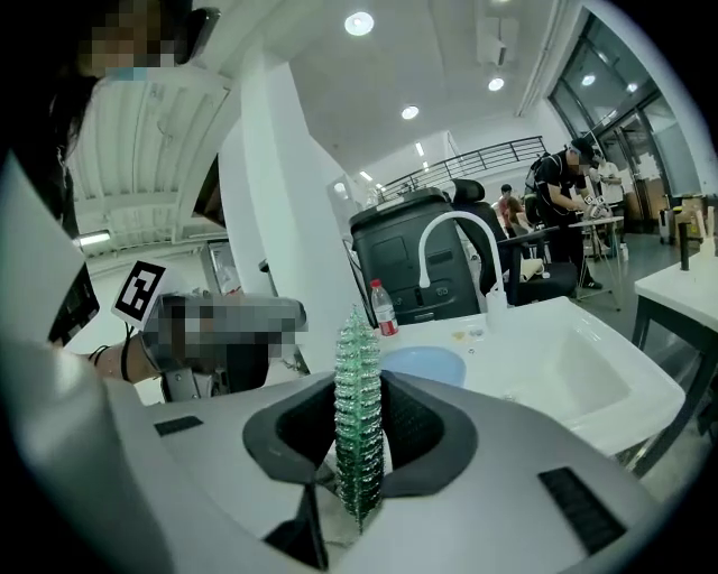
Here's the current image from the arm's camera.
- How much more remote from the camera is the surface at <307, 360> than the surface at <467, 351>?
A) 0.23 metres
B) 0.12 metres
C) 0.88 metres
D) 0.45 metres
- A
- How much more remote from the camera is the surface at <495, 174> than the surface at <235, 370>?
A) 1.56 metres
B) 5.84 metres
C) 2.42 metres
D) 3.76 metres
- D
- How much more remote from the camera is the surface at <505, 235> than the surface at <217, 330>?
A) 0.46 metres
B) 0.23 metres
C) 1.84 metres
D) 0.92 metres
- D
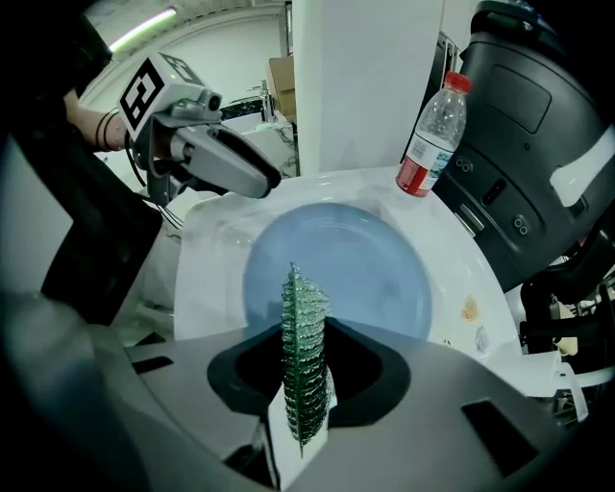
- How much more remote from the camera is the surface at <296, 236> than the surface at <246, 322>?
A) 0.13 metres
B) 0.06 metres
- B
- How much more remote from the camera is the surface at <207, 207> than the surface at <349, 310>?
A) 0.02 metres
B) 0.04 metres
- B
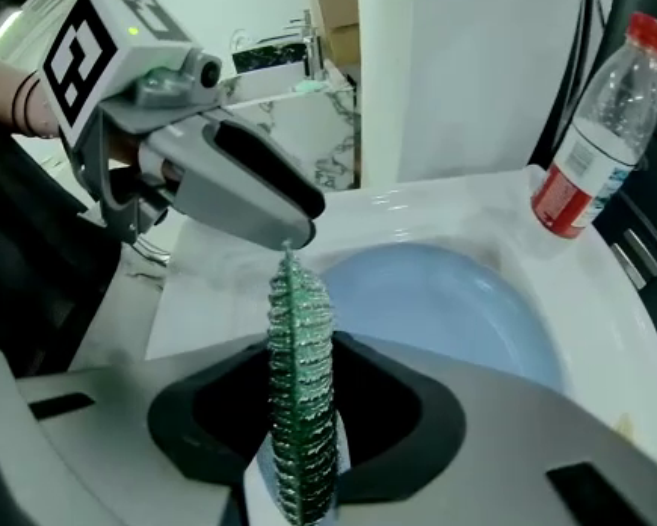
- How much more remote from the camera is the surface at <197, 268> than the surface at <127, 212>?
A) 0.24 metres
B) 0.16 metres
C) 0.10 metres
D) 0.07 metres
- C
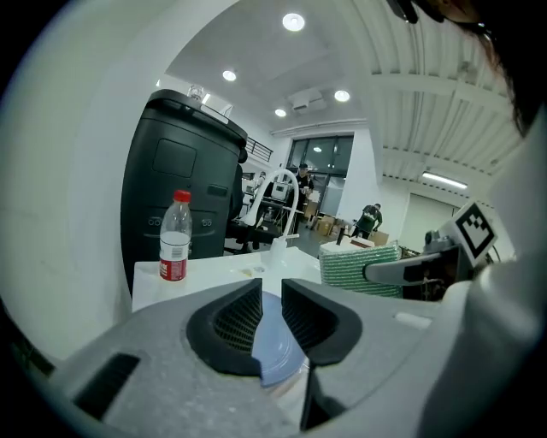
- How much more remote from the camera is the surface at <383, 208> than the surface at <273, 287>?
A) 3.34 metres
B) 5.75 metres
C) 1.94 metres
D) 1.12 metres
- A
